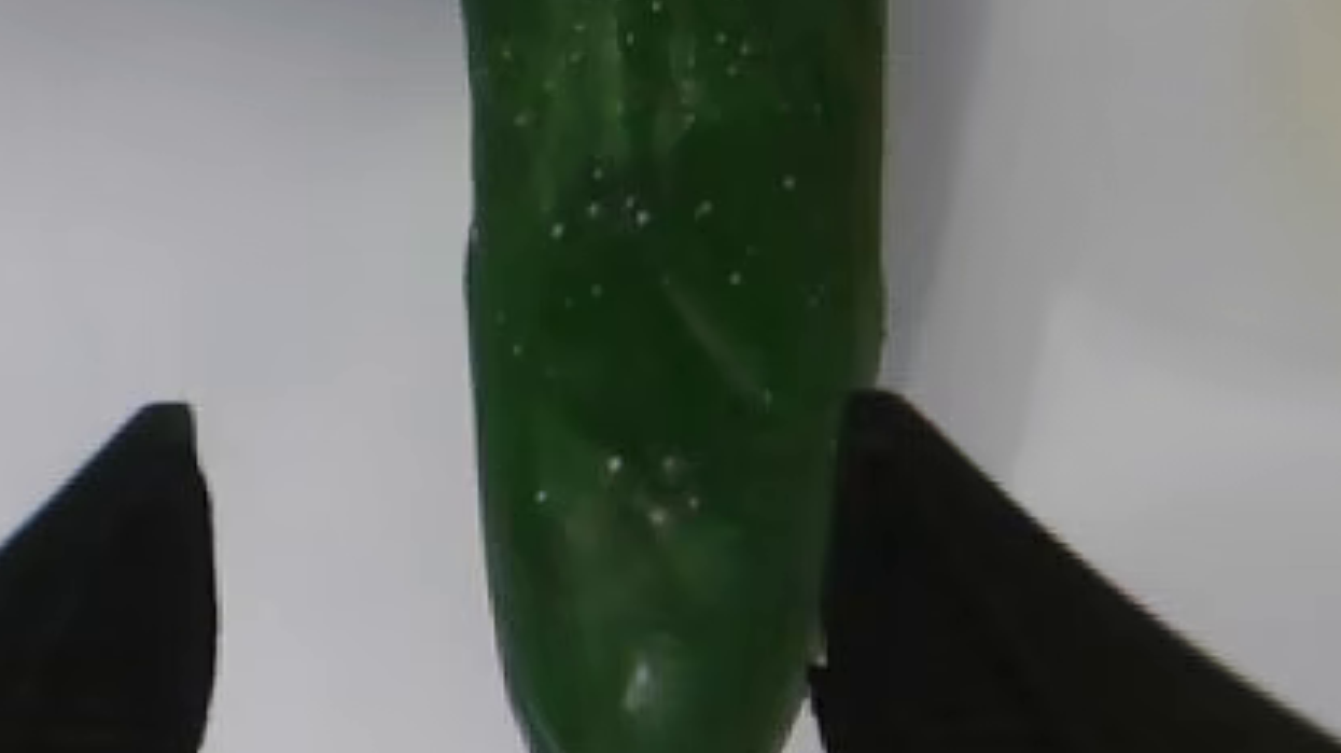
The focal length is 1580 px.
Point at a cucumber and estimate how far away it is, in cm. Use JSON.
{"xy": [660, 105], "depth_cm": 14.3}
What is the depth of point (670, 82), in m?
0.14
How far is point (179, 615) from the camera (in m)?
0.11
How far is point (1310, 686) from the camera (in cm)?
18.0
